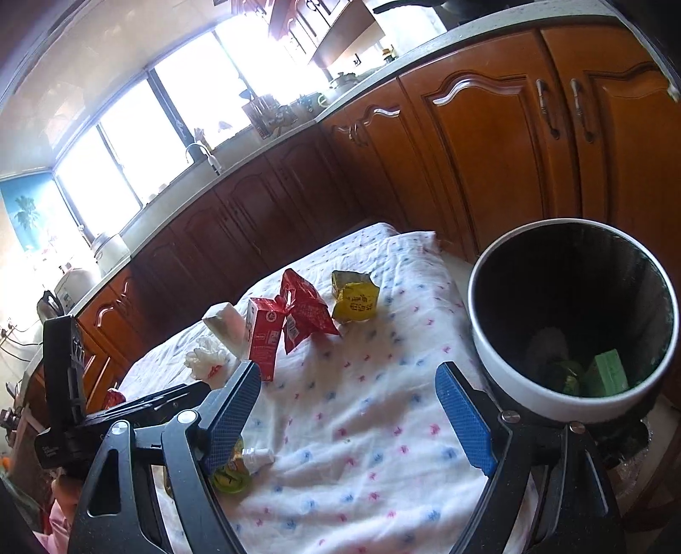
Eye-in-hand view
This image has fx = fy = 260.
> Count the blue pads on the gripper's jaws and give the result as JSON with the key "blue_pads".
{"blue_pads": 2}
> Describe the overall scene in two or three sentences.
A gripper with blue-padded jaws is held over a surface covered by a white cloth with small pink and blue marks, on which crumpled wrappers and other packaging are scattered. An open bin with a pale rim stands to the right with a few items inside. Behind them, brown wooden kitchen cabinets run beneath a counter and bright windows.
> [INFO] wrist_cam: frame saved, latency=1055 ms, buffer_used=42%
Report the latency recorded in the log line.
1055 ms
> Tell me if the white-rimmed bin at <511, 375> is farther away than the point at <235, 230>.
Nope
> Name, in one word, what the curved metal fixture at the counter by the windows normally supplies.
Water
